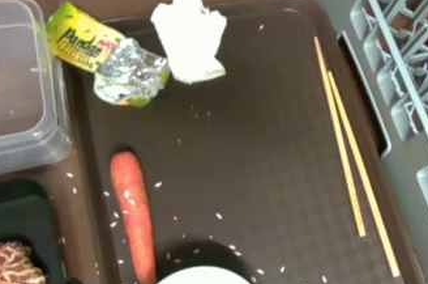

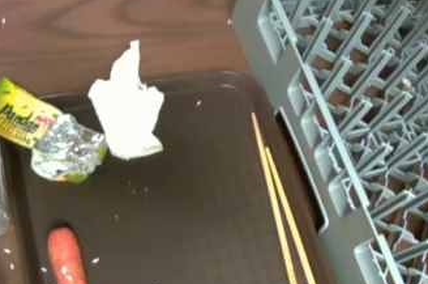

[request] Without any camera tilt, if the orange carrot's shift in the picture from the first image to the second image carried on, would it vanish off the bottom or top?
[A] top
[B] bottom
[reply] [B] bottom
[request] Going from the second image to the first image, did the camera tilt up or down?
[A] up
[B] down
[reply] [B] down
